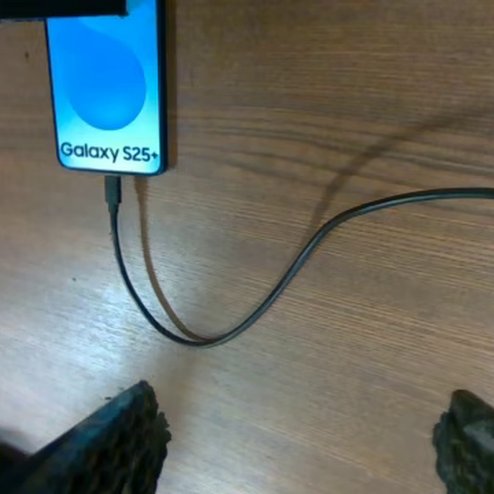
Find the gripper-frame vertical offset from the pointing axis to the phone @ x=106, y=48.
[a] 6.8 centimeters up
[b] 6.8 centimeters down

a

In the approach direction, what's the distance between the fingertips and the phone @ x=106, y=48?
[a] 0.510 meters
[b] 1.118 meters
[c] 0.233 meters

c

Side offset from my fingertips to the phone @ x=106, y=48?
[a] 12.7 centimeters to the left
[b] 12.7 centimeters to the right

a

